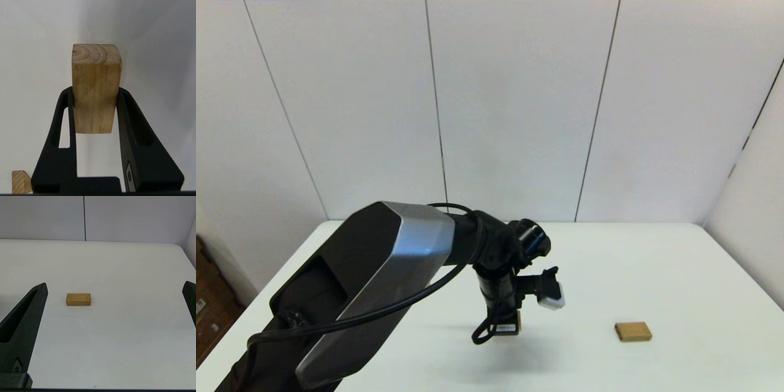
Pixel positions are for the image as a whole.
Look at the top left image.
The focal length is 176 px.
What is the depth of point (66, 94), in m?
0.113
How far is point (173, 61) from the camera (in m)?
0.141
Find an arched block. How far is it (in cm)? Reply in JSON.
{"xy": [95, 70], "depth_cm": 10.2}
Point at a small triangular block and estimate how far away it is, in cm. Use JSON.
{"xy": [21, 181], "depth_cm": 27.5}
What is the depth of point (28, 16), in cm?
14.5
